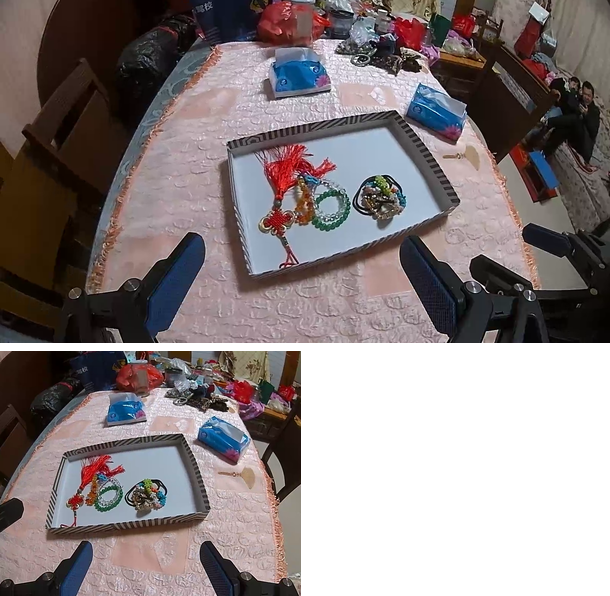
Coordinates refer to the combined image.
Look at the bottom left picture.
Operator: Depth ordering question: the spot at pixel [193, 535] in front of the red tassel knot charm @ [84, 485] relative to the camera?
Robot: Yes
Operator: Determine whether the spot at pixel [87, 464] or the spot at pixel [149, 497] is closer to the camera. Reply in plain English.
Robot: the spot at pixel [149, 497]
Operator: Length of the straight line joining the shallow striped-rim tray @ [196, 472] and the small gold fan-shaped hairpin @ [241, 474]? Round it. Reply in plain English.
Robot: roughly 13 centimetres
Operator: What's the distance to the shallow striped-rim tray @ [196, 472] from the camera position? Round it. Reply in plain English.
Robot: 33 centimetres.
